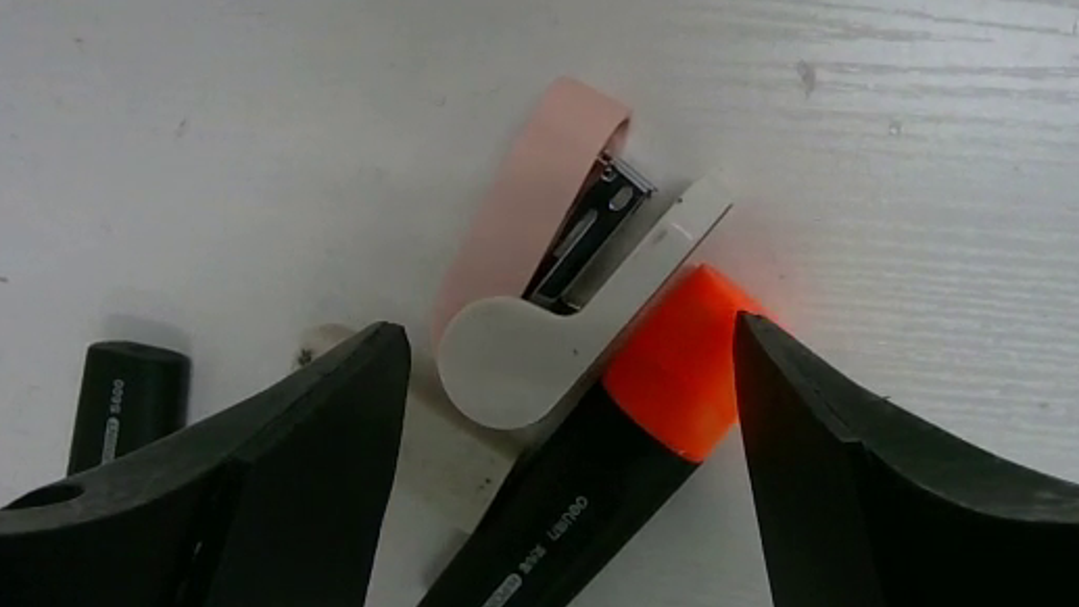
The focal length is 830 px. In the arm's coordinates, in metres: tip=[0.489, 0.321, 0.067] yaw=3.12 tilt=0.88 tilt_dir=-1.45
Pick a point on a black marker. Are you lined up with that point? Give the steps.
Black marker: pixel (120, 401)
Going straight down, the gripper lands at: (576, 331)
Error right in the picture ≈ -0.111 m
Error up in the picture ≈ -0.019 m
Picture right, in the arm's axes = (cos(yaw), sin(yaw)) = (cos(3.12), sin(3.12)) = (-1.000, 0.022)
Picture up, in the arm's axes = (-sin(yaw), cos(yaw)) = (-0.022, -1.000)
Move = error right × picture right + error up × picture up = -0.111 × (-1.000, 0.022) + (-0.019) × (-0.022, -1.000) = (0.111, 0.017) m
Goal = tip + move = (0.489, 0.321) + (0.111, 0.017) = (0.600, 0.338) m
Length of the move = √(0.111² + 0.017²) = 0.112 m
Lined up (within 0.02 m)? 0.112 ≥ 0.02, so no
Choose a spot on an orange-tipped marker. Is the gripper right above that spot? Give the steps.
Orange-tipped marker: pixel (595, 495)
Going straight down, the gripper lands at: (576, 331)
Error right in the picture ≈ 0.001 m
Error up in the picture ≈ -0.035 m
Picture right, in the arm's axes = (cos(yaw), sin(yaw)) = (cos(3.12), sin(3.12)) = (-1.000, 0.022)
Picture up, in the arm's axes = (-sin(yaw), cos(yaw)) = (-0.022, -1.000)
Move = error right × picture right + error up × picture up = 0.001 × (-1.000, 0.022) + (-0.035) × (-0.022, -1.000) = (0.000, 0.035) m
Goal = tip + move = (0.489, 0.321) + (0.000, 0.035) = (0.489, 0.356) m
Length of the move = √(0.000² + 0.035²) = 0.035 m
Lined up (within 0.02 m)? 0.035 ≥ 0.02, so no
